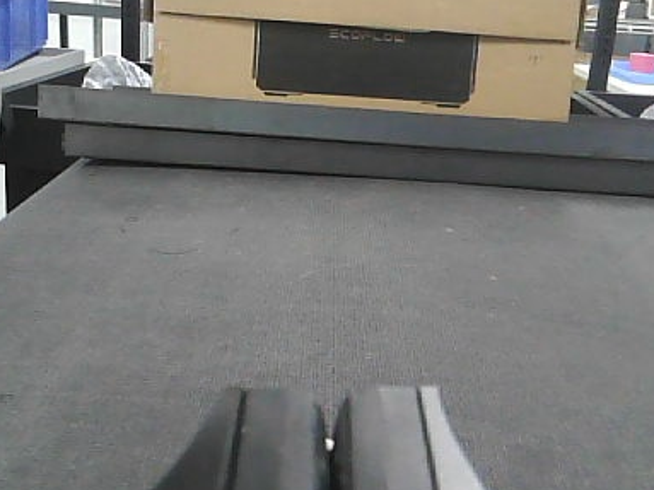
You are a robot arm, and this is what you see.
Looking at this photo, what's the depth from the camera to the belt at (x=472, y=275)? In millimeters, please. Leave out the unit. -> 658
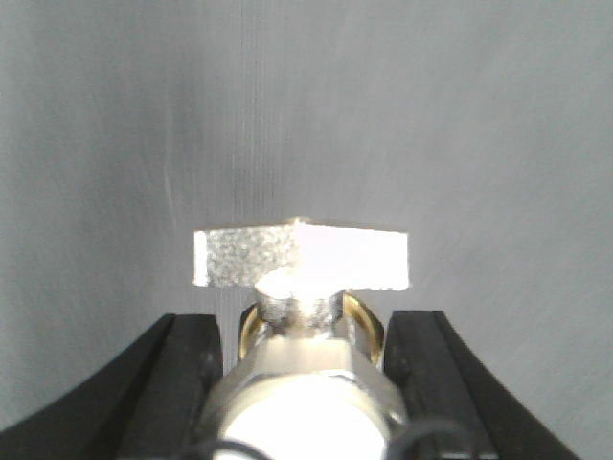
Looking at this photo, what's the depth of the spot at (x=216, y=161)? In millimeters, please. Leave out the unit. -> 241
